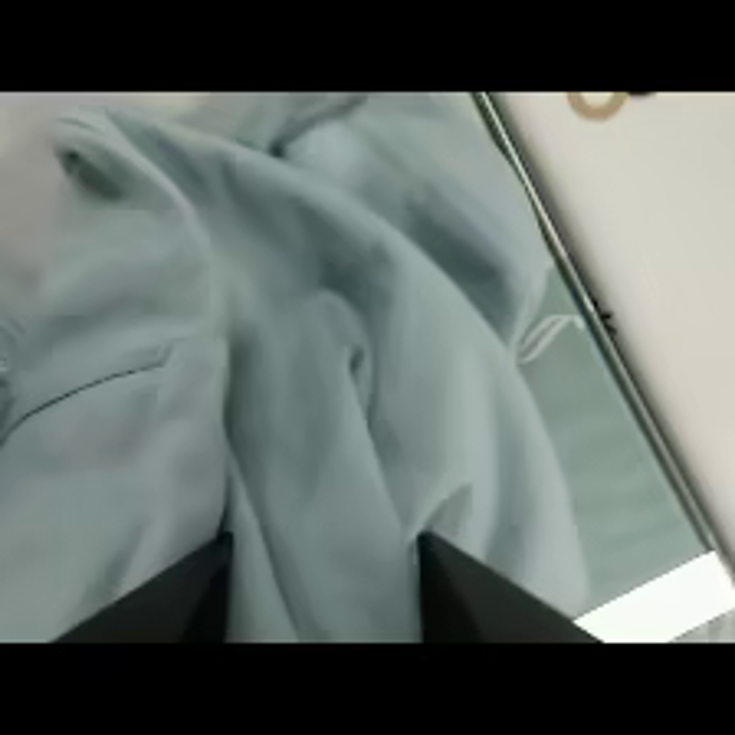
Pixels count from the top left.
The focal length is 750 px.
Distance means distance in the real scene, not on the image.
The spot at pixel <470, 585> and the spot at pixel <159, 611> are 6 centimeters apart.
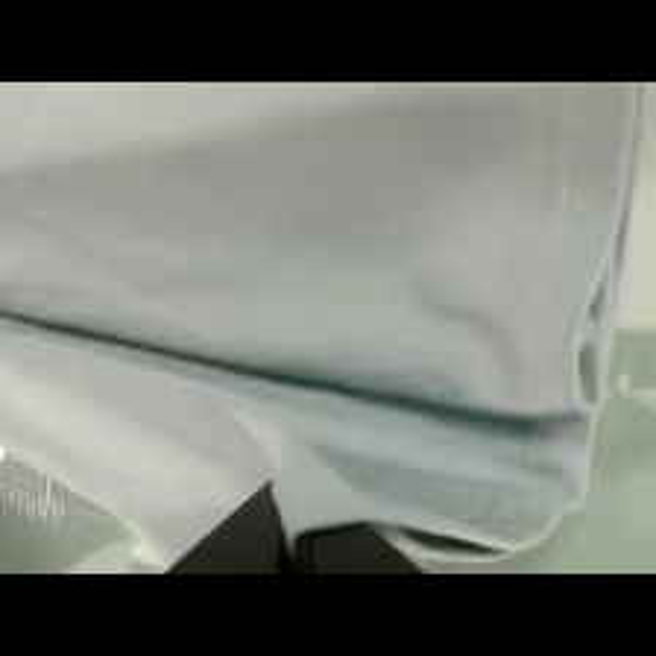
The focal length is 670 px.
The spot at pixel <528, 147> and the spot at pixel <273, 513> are 15 centimeters apart.
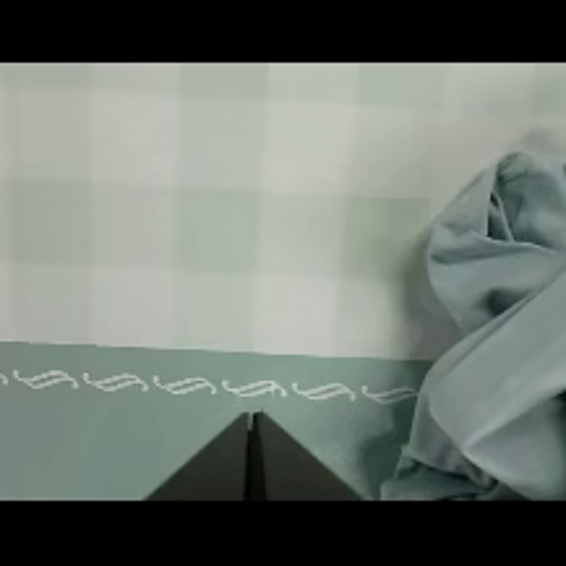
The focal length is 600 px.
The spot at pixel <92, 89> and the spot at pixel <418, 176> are 16 centimeters apart.
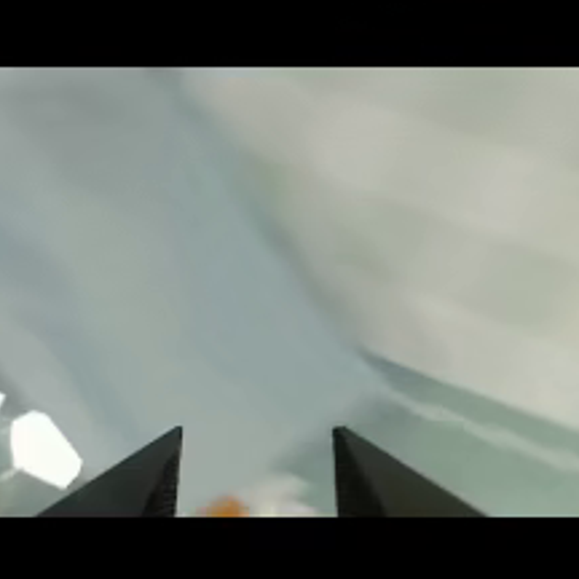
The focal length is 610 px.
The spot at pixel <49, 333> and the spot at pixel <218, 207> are 15 centimeters apart.
